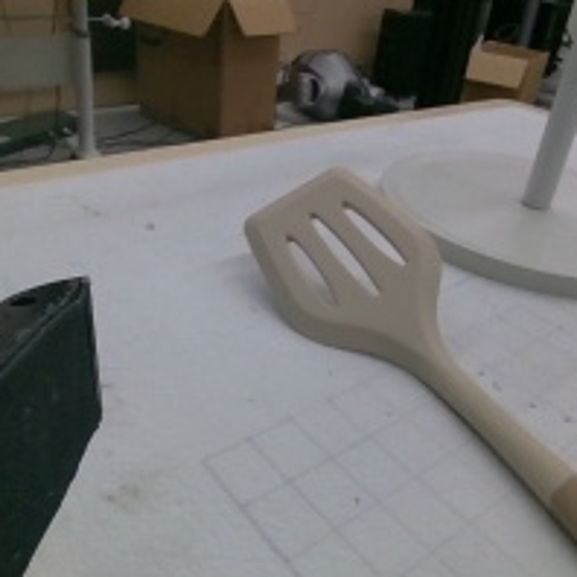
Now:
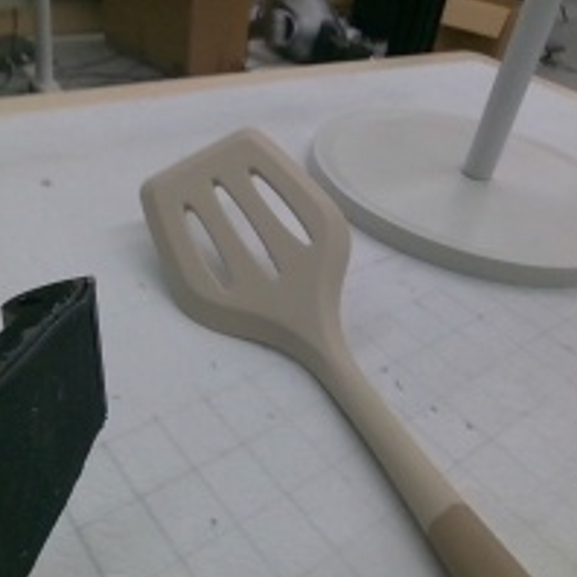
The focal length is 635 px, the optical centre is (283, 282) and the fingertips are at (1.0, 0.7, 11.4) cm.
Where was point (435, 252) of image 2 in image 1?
[507, 272]
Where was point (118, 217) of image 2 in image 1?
[220, 252]
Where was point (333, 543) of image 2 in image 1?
[466, 515]
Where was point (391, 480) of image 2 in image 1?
[507, 464]
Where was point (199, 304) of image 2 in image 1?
[310, 322]
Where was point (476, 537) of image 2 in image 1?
out of view
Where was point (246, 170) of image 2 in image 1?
[339, 204]
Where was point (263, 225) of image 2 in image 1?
[361, 251]
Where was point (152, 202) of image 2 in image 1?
[257, 236]
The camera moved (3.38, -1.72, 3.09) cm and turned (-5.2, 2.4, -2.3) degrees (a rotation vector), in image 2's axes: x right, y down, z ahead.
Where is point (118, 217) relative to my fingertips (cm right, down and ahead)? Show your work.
Same point in image 1: (220, 252)
Lens distortion: small
Without the rotation = (220, 252) rotated by (5.2, -2.4, 2.3) degrees = (195, 190)
Disparity in x = 195 - 118 = 77 px
Pixels from centre = 195 - 283 = -88 px
Depth = (focal length · move right - pixels from centre · move ahead) / disparity = (635 · 3.38 - (-88) · 3.09) / 77 = (2146.3 - (-271.92)) / 77 = 2418.22 / 77 = 31.4 cm
Right of the camera = (x - centre x) · depth / focal length = (118 - 283) · 31.4 / 635 = -8.2 cm
Down from the camera = (y - centre y) · depth / focal length = (217 - 282) · 31.4 / 635 = -3.2 cm
From the fingertips = (right, down, depth) - fingertips = (-8.2, -3.2, 31.4) - (1.0, 0.7, 11.4) = (-9.2, -3.9, 20.0) cm
Would closing now pinch that exact spot? no
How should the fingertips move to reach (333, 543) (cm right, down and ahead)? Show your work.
Same point in image 1: (466, 515)
Lens distortion: small
Without the rotation = (466, 515) rotated by (5.2, -2.4, 2.3) degrees = (425, 456)
Disparity in x = 425 - 333 = 92 px
Pixels from centre = 425 - 283 = 142 px
Depth = (focal length · move right - pixels from centre · move ahead) / disparity = (635 · 3.38 - 142 · 3.09) / 92 = (2146.3 - 438.78) / 92 = 1707.52 / 92 = 18.6 cm
Right of the camera = (x - centre x) · depth / focal length = (333 - 283) · 18.6 / 635 = 1.5 cm
Down from the camera = (y - centre y) · depth / focal length = (543 - 282) · 18.6 / 635 = 7.6 cm
From the fingertips = (right, down, depth) - fingertips = (1.5, 7.6, 18.6) - (1.0, 0.7, 11.4) = (0.5, 6.9, 7.2) cm
Would closing now pinch that exact spot? no
